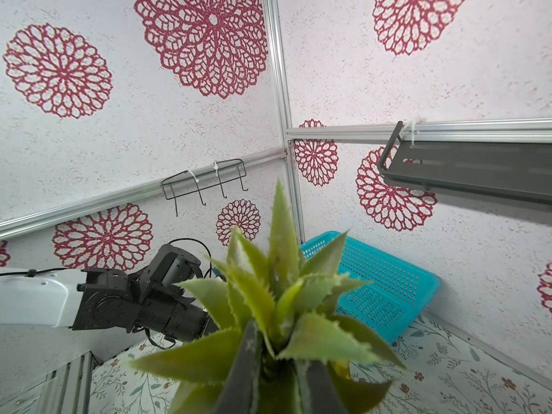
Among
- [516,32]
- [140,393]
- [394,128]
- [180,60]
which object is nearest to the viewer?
[516,32]

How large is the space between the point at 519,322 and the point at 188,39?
3.176ft

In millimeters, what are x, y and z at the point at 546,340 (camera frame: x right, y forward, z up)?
(503, 427, -231)

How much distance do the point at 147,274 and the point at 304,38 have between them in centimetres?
68.0

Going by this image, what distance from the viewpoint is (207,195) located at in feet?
2.43

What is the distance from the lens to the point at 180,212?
70.6cm

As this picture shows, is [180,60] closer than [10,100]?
No

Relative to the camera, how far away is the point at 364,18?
0.50 m

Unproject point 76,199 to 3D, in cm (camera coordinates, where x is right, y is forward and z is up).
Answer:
(-48.3, 56.5, 1.8)

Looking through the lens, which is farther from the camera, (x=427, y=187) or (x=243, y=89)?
(x=243, y=89)

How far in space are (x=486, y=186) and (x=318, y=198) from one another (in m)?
0.52

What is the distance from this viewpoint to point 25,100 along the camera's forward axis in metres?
0.48

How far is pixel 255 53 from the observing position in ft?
2.38

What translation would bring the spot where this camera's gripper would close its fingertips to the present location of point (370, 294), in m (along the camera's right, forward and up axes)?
(0.265, 0.559, -0.182)

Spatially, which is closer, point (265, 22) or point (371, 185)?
point (371, 185)

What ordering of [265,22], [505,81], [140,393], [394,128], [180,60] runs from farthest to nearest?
[265,22]
[180,60]
[140,393]
[394,128]
[505,81]

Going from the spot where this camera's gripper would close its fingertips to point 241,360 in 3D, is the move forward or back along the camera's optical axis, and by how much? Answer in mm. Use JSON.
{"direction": "back", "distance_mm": 30}

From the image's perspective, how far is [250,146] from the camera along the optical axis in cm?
78.6

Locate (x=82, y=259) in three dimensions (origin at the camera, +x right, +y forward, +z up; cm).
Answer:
(-49.4, 60.0, -12.4)

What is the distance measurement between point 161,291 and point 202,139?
45.5 centimetres

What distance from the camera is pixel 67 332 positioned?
2.013 feet

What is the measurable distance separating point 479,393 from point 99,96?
965mm

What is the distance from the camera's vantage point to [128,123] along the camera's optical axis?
586 millimetres

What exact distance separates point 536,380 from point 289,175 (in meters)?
0.75

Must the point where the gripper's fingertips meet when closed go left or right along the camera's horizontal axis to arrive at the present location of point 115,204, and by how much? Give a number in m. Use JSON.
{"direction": "left", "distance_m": 0.411}

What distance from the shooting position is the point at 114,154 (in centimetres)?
58.5

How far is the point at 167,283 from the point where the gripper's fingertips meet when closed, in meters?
0.32
